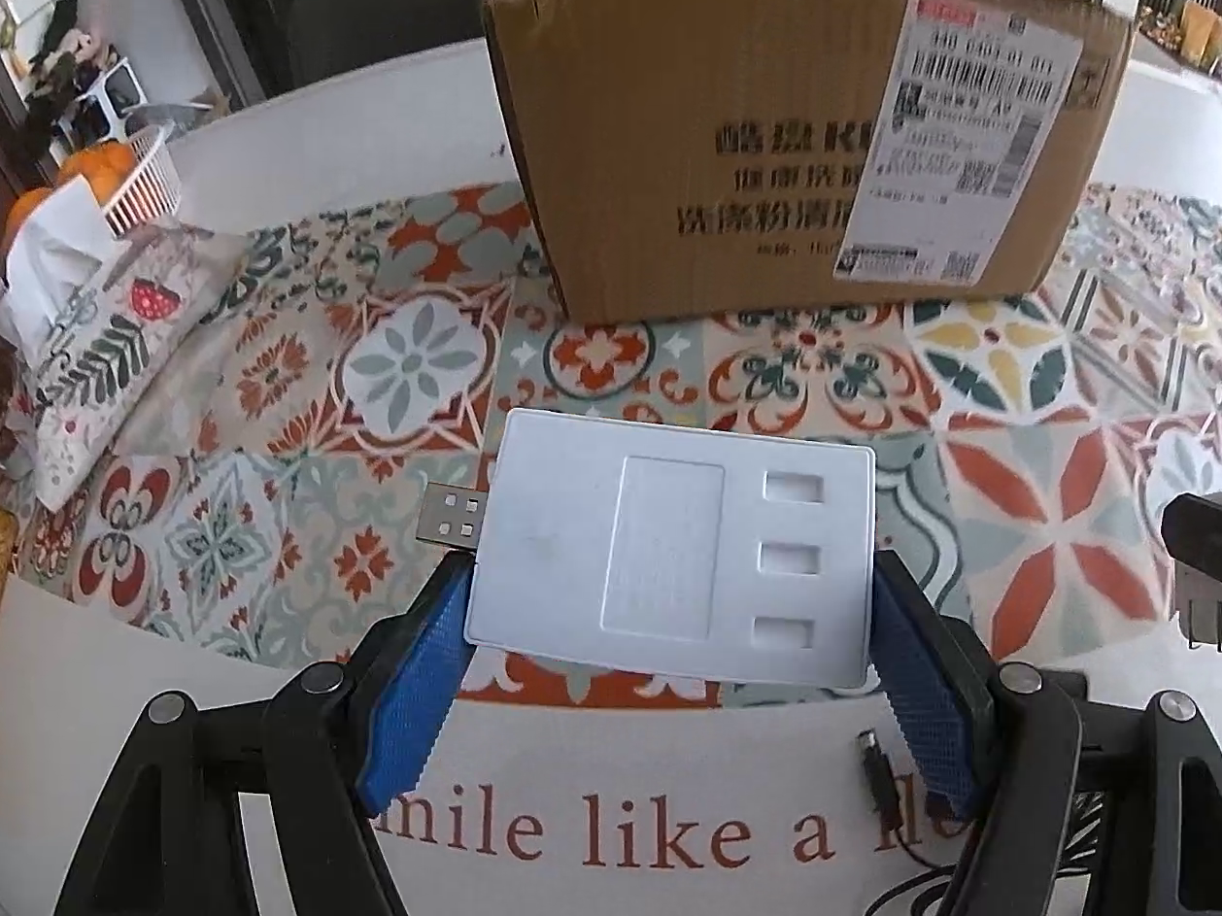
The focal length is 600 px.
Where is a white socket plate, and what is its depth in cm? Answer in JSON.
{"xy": [652, 549], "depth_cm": 10.8}
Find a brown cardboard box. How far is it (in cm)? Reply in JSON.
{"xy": [695, 71], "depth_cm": 16.6}
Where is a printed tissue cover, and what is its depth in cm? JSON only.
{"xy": [166, 299], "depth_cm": 27.3}
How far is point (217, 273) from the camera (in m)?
0.303
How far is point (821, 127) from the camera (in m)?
0.183
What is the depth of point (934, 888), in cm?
13.1
